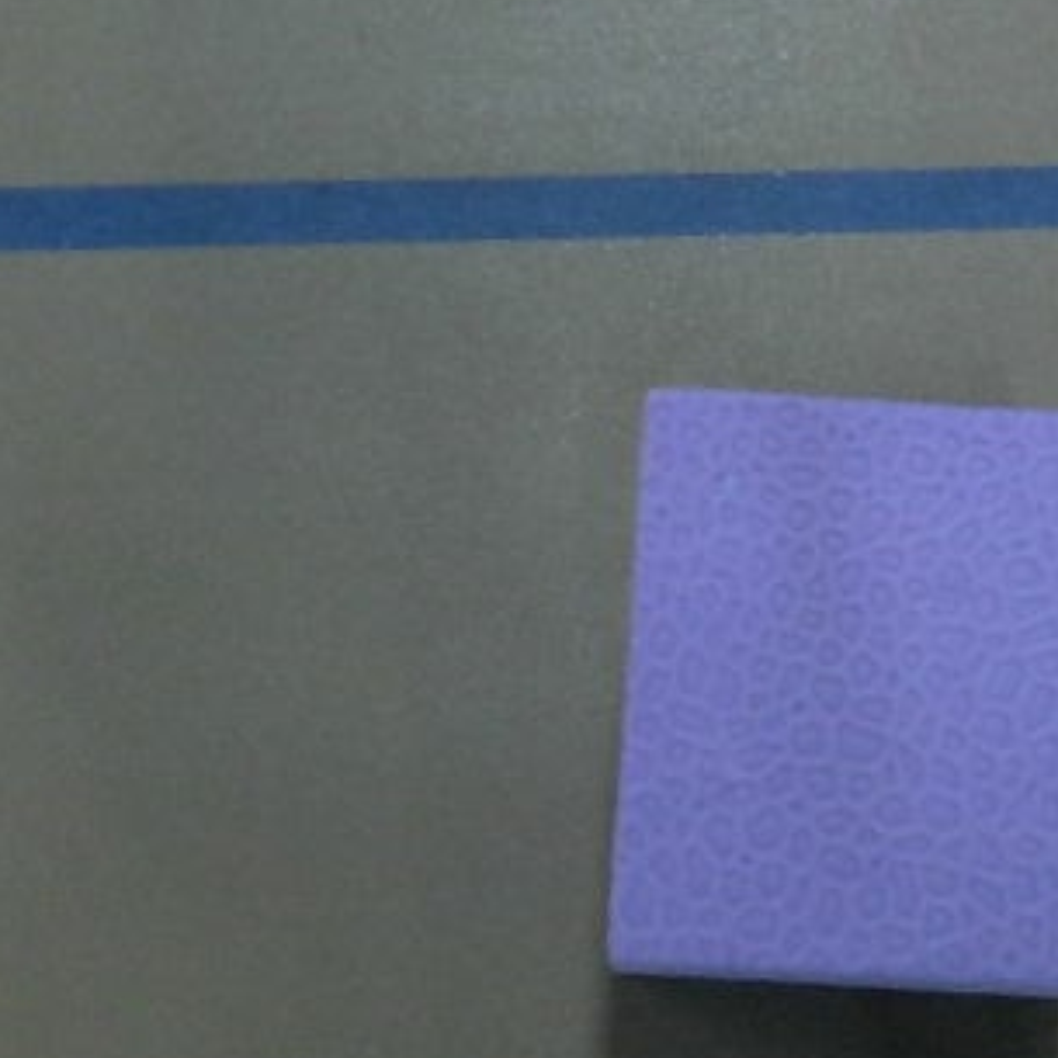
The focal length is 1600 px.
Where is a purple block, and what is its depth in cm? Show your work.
Position in the image: (920, 667)
Opposite edges: (909, 987), (940, 408)
Span in the image = √((940 − 909)² + (987 − 408)²) = 580 px
Physical span ≈ 6.1 cm
Distance from the camera = focal length × physical span / span in the image = 1600 × 6.1 / 580 = 16.8 cm
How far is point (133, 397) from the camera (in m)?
0.234
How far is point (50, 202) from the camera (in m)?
0.240
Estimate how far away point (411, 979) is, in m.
0.218
